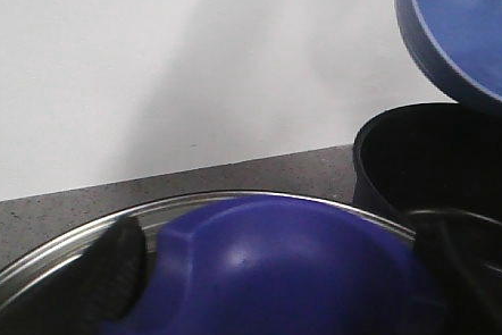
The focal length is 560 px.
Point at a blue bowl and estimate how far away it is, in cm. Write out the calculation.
Location: (278, 296)
Endpoints: (141, 296), (438, 296)
Apparent span = 438 − 141 = 297 px
Real span ≈ 4.5 cm
Distance = focal length × real span ÷ apparent span = 560 × 4.5 ÷ 297 = 8.5 cm
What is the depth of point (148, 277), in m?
0.103
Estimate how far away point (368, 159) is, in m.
0.346
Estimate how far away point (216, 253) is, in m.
0.092
